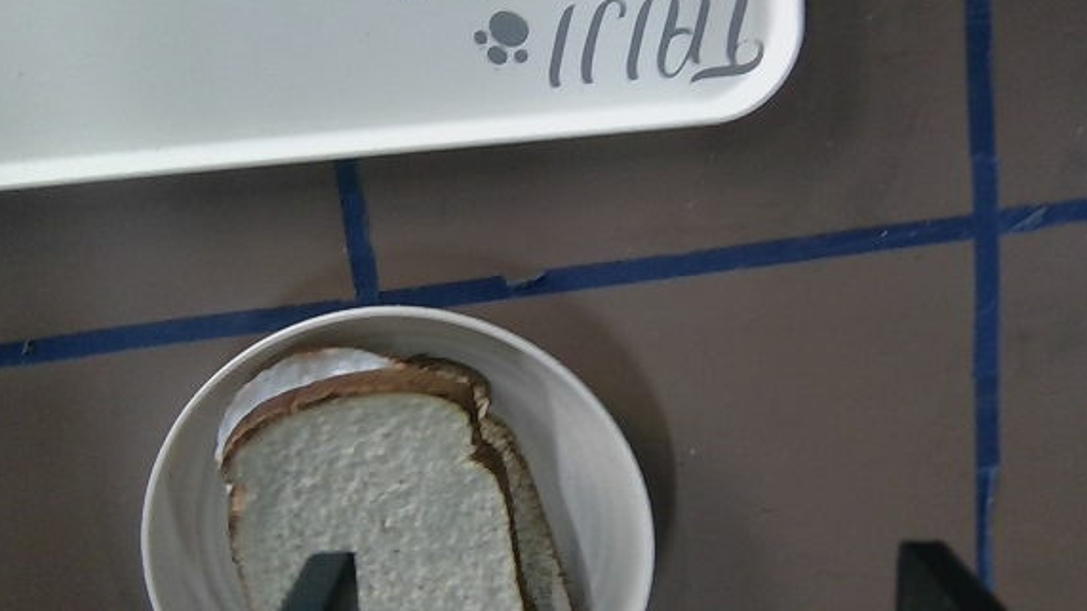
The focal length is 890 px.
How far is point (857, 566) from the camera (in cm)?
37.3
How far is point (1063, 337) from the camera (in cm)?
35.4
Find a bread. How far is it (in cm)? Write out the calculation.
Position in the image: (375, 455)
Endpoints: (233, 555), (530, 480)
Size in the image = √((530 - 233)² + (555 - 480)²) = 306 px
Physical size ≈ 11.2 cm
Depth = focal length · physical size / size in the image = 890 · 11.2 / 306 = 32.6 cm
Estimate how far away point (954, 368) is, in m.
0.356
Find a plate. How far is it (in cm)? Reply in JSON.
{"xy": [579, 455], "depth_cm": 35.1}
